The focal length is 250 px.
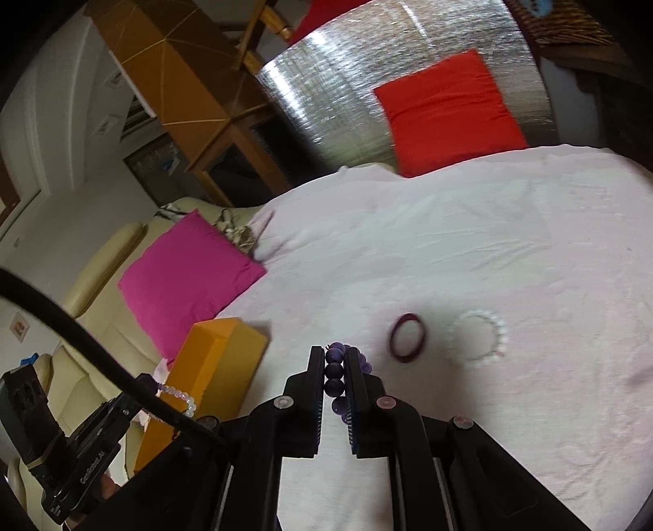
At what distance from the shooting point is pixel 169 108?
746mm

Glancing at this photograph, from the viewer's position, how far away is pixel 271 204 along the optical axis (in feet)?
2.59

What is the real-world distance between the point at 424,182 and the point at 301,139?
27.43 inches

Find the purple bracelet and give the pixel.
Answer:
(337,374)

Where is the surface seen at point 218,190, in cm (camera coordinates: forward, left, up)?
(105.6, 53.3, 46.6)

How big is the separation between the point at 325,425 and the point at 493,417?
164mm

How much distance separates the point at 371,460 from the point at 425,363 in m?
0.10

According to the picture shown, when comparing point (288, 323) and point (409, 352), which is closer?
point (409, 352)

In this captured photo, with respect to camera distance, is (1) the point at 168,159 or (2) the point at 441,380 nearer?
(2) the point at 441,380

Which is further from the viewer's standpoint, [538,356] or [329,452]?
[329,452]

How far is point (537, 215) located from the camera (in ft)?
0.80

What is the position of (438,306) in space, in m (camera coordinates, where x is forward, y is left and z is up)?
(0.254, -0.118, -0.021)

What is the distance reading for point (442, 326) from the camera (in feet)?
0.77

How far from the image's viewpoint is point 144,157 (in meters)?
3.24

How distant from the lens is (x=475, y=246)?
0.28m

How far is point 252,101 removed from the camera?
818 millimetres

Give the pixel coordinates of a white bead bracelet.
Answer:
(478, 335)

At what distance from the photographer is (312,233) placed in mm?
617

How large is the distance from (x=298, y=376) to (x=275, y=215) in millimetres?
665
